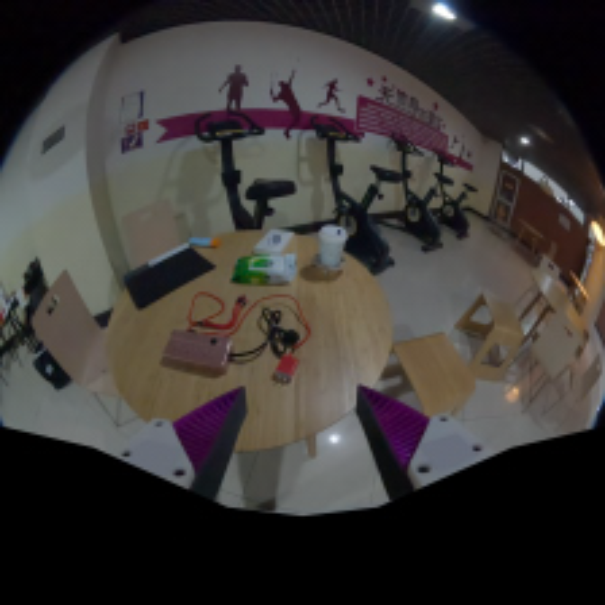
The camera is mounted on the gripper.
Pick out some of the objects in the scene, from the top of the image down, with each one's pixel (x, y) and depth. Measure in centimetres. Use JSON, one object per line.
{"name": "black exercise bike", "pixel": [239, 125], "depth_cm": 138.8}
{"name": "black exercise bike", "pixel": [452, 214], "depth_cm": 348.1}
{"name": "black exercise bike", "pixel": [417, 217], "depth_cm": 296.1}
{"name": "wooden chair", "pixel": [149, 233], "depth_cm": 130.3}
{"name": "white cup", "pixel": [330, 239], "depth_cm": 70.0}
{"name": "black exercise bike", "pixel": [365, 241], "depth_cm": 236.0}
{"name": "white box", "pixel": [274, 241], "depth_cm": 90.9}
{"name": "green wipes package", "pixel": [276, 268], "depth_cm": 73.9}
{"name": "black folder", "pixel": [147, 284], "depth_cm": 68.4}
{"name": "black cable", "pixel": [282, 341], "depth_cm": 56.2}
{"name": "pink power bank", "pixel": [206, 355], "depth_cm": 48.2}

